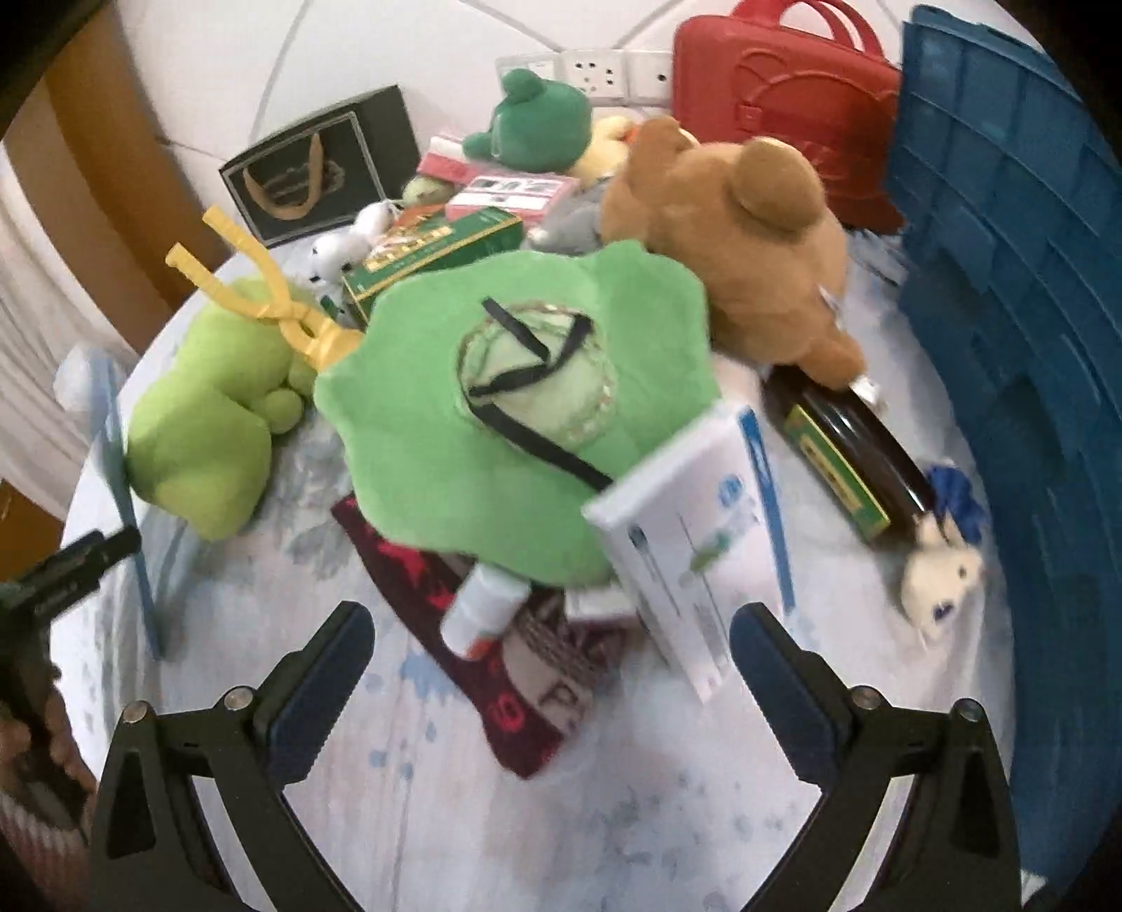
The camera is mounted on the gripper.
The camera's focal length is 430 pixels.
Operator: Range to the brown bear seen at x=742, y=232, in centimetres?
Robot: Somewhere near 14 centimetres.
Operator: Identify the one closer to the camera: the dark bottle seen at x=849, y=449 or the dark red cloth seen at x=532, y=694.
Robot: The dark red cloth is in front.
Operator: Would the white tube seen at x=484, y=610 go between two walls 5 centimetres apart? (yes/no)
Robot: Yes.
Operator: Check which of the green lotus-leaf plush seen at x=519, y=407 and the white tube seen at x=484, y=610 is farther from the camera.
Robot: My answer is the green lotus-leaf plush.
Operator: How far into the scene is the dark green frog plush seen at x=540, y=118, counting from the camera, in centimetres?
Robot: Its depth is about 31 centimetres.
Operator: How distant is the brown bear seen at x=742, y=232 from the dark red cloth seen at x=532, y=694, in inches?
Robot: Best guess: 8 inches.
